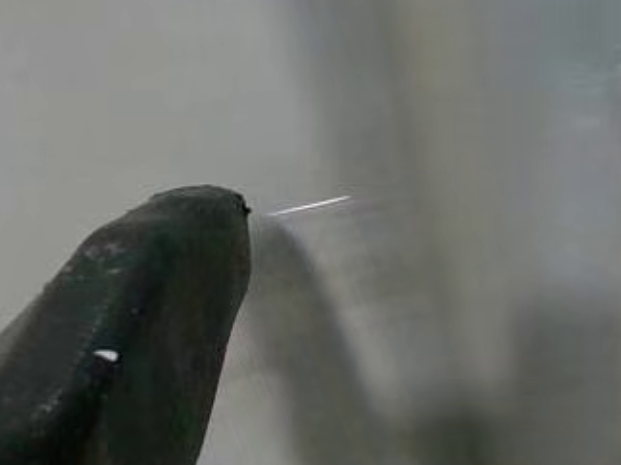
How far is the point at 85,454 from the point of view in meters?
0.065

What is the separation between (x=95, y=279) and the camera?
75 millimetres

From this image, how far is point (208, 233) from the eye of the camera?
3.63 inches

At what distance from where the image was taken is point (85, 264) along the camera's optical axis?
78mm

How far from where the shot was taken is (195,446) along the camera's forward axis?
90mm

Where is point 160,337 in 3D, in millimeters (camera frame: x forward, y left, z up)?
(76, 14, -10)

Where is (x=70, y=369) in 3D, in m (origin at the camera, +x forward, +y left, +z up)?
(0.066, 0.019, -0.011)

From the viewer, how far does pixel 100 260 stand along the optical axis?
78mm

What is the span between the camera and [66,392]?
65 mm

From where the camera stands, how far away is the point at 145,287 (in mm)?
76

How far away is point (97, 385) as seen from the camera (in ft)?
0.218
